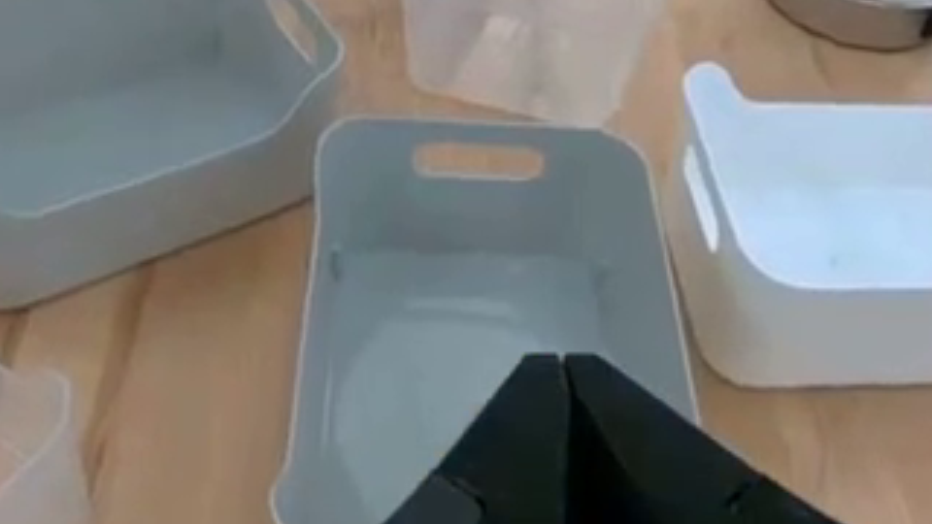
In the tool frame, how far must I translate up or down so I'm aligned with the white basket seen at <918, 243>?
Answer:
115 mm down
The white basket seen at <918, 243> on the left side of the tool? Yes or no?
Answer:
no
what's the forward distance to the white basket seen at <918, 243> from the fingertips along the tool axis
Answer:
344 mm
